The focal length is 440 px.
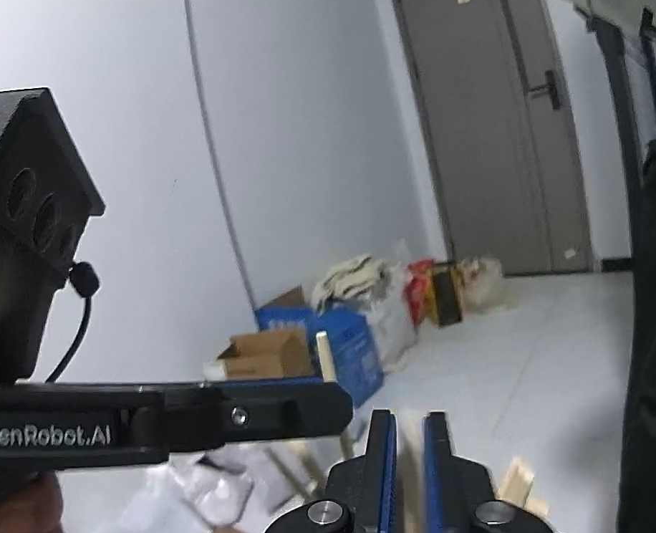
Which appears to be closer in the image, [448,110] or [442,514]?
[442,514]

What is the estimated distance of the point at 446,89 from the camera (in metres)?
2.246

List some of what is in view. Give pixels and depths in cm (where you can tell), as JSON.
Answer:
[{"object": "grey door", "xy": [490, 114], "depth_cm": 213.8}, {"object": "chopstick", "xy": [413, 501]}]

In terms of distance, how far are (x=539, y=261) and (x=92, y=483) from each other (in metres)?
2.259

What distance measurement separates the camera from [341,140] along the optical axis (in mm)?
1910

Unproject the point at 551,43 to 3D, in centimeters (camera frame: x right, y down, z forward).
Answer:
(105.5, -116.6, 181.8)

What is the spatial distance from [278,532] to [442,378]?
56.25 inches

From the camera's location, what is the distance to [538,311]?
170.9 cm

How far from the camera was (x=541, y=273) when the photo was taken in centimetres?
220.4

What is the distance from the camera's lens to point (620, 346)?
122.6 centimetres

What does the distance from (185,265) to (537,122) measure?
1.804 metres

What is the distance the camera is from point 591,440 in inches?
34.00

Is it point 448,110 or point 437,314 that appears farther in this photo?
point 448,110

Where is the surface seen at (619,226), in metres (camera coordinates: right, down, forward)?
(1.447, -0.234, 1.868)

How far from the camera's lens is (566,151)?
194.1 centimetres

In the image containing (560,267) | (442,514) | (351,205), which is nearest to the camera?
(442,514)

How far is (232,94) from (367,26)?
1.161m

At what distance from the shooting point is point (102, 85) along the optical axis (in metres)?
1.032
